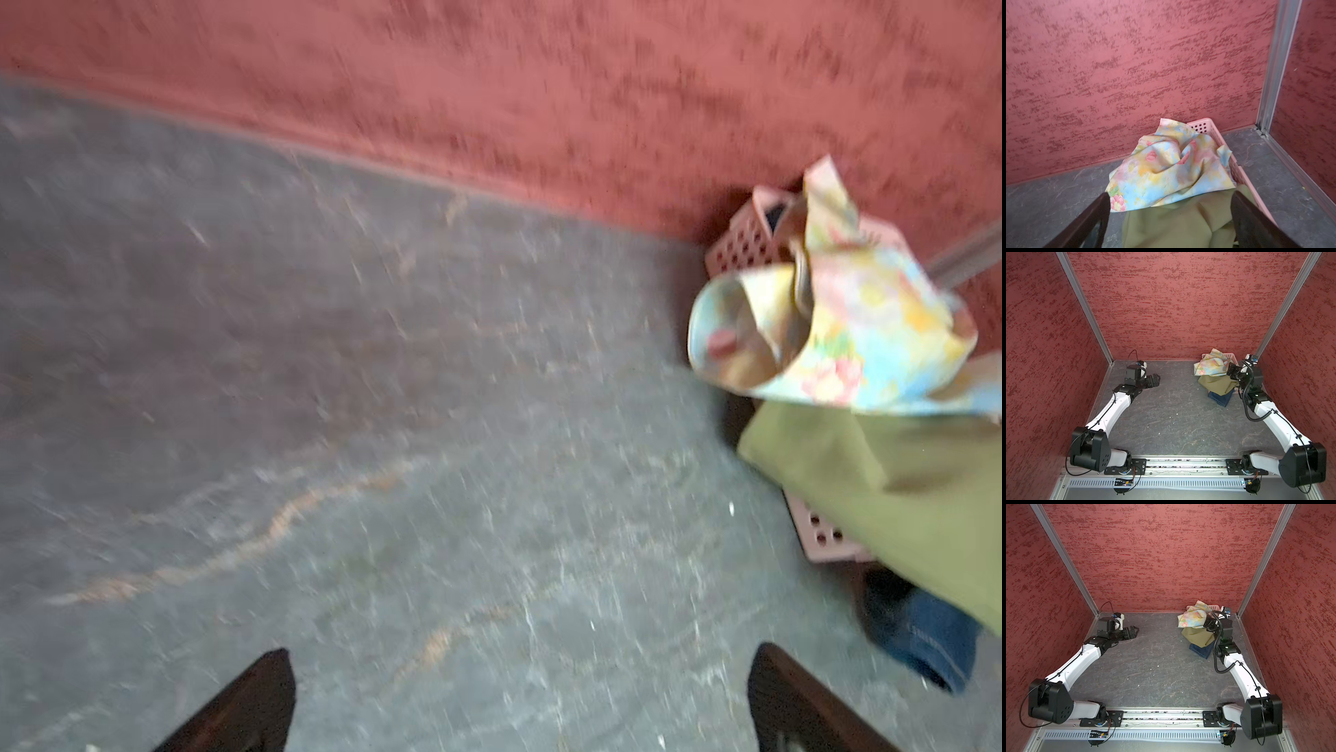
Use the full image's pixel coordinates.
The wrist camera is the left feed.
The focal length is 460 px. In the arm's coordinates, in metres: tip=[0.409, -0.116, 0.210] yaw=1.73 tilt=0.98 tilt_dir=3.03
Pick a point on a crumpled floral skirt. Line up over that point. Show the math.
Crumpled floral skirt: at (865, 342)
Going straight down, the gripper lands at: (380, 664)
Gap right in the picture ≈ 0.312 m
Gap up in the picture ≈ 0.198 m
Picture right, in the arm's axes = (cos(yaw), sin(yaw)) = (cos(1.73), sin(1.73)) = (-0.159, 0.987)
Picture up, in the arm's axes = (-sin(yaw), cos(yaw)) = (-0.987, -0.159)
Move = gap right · picture right + gap up · picture up = 0.312 · (-0.159, 0.987) + 0.198 · (-0.987, -0.159) = (-0.245, 0.276) m
Target = tip + move = (0.409, -0.116) + (-0.245, 0.276) = (0.164, 0.160) m
Distance to move = √((-0.245)² + 0.276²) = 0.369 m
Already lined up (within 0.02 m)? 0.369 ≥ 0.02, so no
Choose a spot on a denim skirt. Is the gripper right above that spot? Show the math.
Denim skirt: at (922, 633)
Going straight down, the gripper lands at: (380, 664)
Gap right in the picture ≈ 0.368 m
Gap up in the picture ≈ 0.014 m
Picture right, in the arm's axes = (cos(yaw), sin(yaw)) = (cos(1.73), sin(1.73)) = (-0.159, 0.987)
Picture up, in the arm's axes = (-sin(yaw), cos(yaw)) = (-0.987, -0.159)
Move = gap right · picture right + gap up · picture up = 0.368 · (-0.159, 0.987) + 0.014 · (-0.987, -0.159) = (-0.072, 0.361) m
Target = tip + move = (0.409, -0.116) + (-0.072, 0.361) = (0.337, 0.245) m
Distance to move = √((-0.072)² + 0.361²) = 0.368 m
Lined up (within 0.02 m)? 0.368 ≥ 0.02, so no
